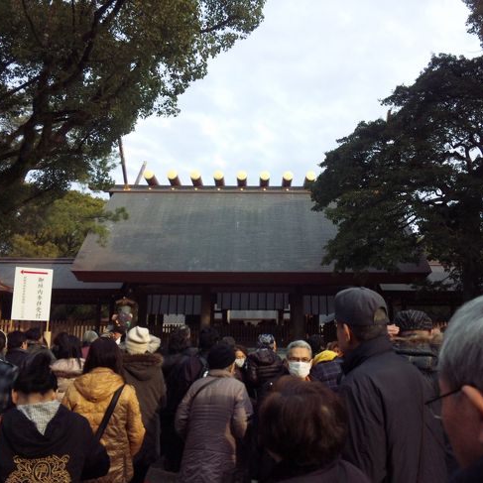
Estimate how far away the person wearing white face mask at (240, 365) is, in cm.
531.2
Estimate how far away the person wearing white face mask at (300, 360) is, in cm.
448.8
